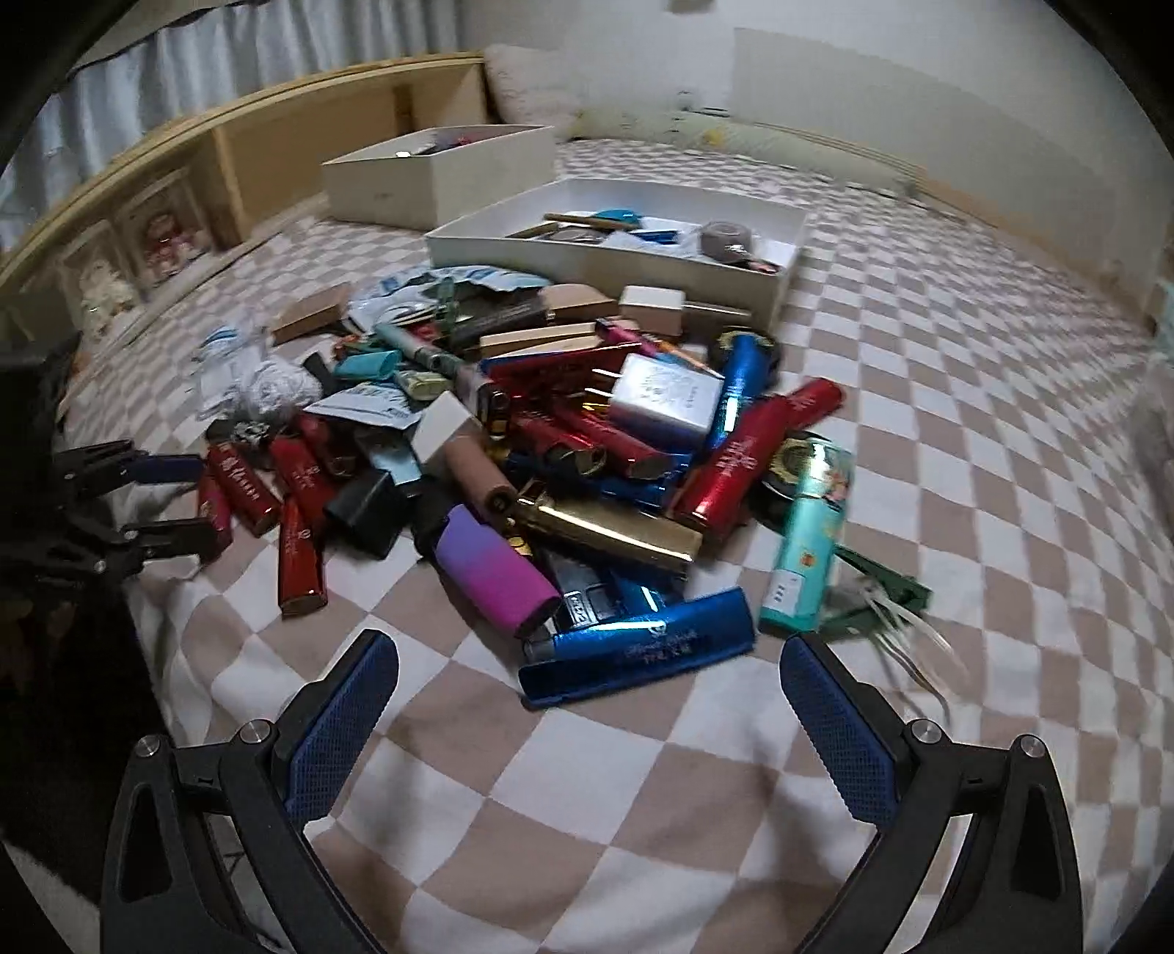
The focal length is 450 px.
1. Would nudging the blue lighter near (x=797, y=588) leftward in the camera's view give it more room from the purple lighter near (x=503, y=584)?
no
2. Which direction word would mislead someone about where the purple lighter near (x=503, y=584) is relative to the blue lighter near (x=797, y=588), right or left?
right
